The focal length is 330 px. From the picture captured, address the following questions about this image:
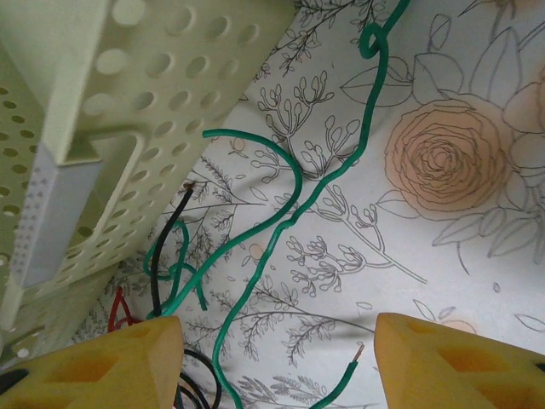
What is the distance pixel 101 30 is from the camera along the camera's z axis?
0.218 ft

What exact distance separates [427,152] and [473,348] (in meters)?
0.066

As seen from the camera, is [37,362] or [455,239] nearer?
[37,362]

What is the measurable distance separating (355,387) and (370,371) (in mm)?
14

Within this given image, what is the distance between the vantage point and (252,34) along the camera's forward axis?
4.67 inches

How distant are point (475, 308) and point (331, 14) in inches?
4.62

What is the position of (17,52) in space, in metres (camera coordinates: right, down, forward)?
(-0.205, -0.121, 0.261)

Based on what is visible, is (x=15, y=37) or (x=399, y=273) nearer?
(x=399, y=273)

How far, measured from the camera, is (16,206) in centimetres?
20.8

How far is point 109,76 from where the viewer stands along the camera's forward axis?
84 millimetres

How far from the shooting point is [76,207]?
0.111 meters

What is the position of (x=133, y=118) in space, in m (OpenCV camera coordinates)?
(-0.046, -0.028, 0.107)

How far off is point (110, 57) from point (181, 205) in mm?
111

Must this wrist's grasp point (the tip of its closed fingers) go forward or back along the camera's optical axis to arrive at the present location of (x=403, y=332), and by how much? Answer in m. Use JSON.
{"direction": "back", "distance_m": 0.017}

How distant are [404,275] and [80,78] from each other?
0.401ft

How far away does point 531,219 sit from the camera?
101 millimetres

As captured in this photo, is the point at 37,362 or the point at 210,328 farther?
the point at 210,328

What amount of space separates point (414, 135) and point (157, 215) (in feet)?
0.484

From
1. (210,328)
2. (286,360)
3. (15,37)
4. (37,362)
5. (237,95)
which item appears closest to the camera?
(37,362)

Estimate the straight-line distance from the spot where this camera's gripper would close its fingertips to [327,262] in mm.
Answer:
59

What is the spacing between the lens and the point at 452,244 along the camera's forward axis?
0.116m

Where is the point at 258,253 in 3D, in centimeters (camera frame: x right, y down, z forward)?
(-0.8, 2.5, 17.0)

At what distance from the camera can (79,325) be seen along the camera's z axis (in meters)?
0.329

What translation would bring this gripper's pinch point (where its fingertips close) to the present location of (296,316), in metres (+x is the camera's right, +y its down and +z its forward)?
(0.010, 0.020, 0.072)

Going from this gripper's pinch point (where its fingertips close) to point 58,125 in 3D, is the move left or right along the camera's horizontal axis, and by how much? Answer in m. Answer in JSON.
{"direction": "left", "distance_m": 0.056}

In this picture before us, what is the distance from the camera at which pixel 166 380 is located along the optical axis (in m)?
0.081

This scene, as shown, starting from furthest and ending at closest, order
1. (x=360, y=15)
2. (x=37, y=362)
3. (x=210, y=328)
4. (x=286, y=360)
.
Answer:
(x=210, y=328)
(x=286, y=360)
(x=360, y=15)
(x=37, y=362)
